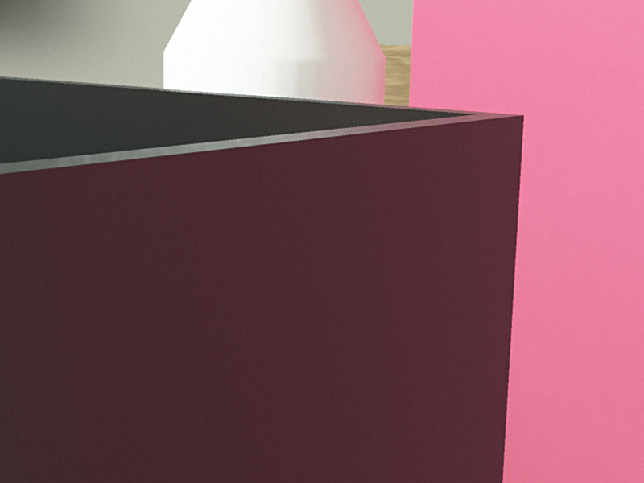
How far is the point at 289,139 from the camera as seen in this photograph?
0.894 ft

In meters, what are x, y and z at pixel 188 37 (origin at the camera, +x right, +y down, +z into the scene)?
(-0.050, -0.077, 0.452)

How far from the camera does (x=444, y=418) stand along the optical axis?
0.349 m

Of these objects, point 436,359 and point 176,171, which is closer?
point 176,171

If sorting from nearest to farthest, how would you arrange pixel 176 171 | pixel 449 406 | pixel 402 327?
pixel 176 171, pixel 402 327, pixel 449 406

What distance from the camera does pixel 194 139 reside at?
0.430 metres

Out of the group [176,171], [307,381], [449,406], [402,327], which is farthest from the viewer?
[449,406]

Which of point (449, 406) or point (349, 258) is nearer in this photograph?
point (349, 258)

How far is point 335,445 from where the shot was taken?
0.988ft

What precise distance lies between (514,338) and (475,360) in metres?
0.464

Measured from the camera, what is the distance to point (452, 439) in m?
0.355

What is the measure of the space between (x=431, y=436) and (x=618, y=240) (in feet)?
1.307

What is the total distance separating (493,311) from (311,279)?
100 millimetres

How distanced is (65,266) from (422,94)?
717mm

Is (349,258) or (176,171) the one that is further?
(349,258)

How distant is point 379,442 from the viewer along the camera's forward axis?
0.319 m

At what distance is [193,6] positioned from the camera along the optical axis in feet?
1.510

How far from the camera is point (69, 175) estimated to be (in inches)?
8.47

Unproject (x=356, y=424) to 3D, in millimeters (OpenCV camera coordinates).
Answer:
(9, 47, 308)

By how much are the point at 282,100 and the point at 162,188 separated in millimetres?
175

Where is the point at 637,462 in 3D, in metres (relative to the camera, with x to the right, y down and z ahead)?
(0.185, 0.130, 0.705)

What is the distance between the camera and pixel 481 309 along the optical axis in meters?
0.360
